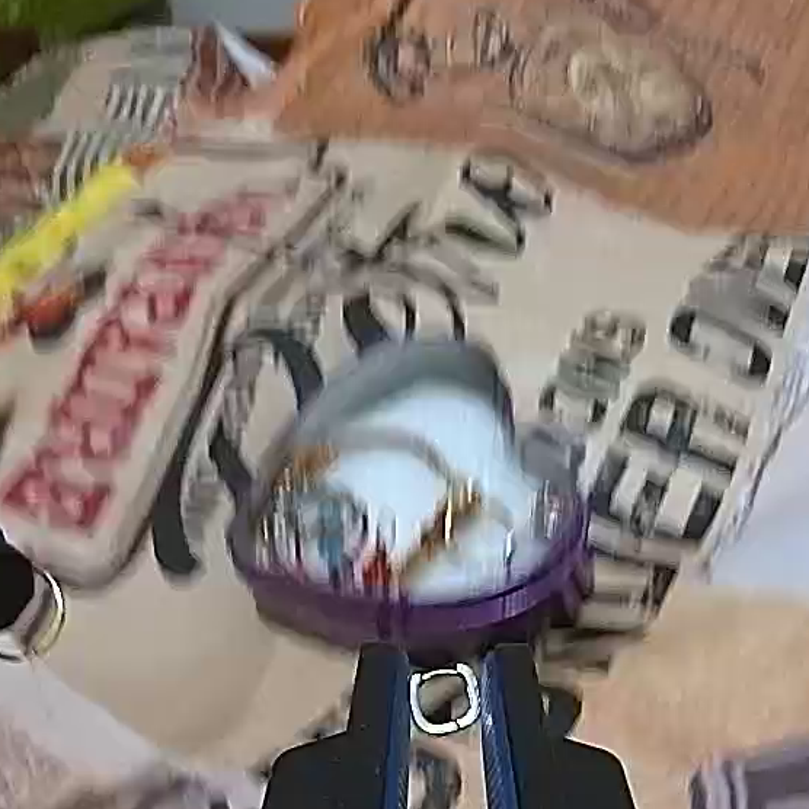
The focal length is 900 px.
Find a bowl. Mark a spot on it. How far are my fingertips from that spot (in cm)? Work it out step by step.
Where the fingertips would meet: at (435, 701), depth ≈ 12.9 cm
Bowl: at (412, 517), depth ≈ 25.7 cm
Forward = object depth - fingertip depth = 25.7 - 12.9 = 12.8 cm
Right of the fingertips ≈ -0.5 cm
Down from the fingertips ≈ -1.8 cm
Distance = √(forward² + right² + down²) = √(12.8² + (-0.5)² + (-1.8)²) = 12.9 cm
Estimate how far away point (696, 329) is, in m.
0.32
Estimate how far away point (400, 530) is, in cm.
25.5
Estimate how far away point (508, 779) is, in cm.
9.1
